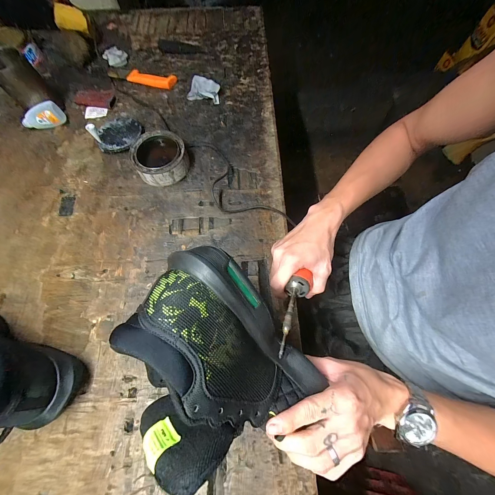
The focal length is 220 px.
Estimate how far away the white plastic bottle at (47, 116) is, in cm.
48.8
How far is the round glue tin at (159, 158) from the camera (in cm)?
44.8
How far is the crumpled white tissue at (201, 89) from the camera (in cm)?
52.6
